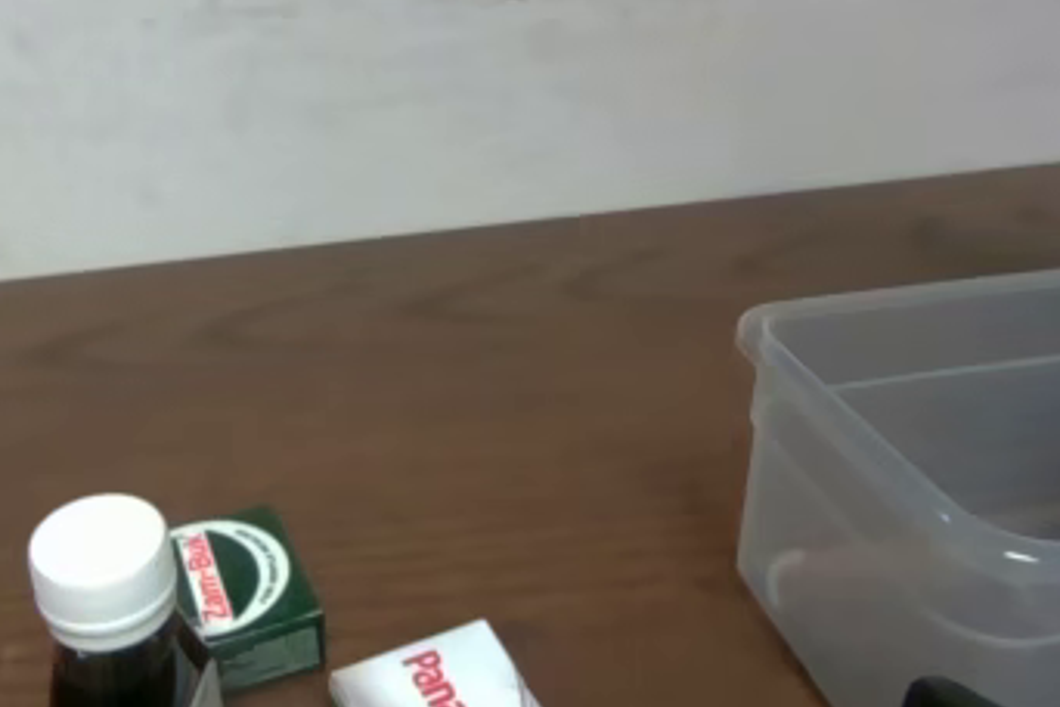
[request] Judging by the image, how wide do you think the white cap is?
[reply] 1.1 inches.
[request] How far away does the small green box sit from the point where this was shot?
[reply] 12.6 inches.
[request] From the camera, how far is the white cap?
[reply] 8.1 inches.
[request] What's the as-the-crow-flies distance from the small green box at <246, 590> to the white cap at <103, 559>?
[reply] 4.7 inches.
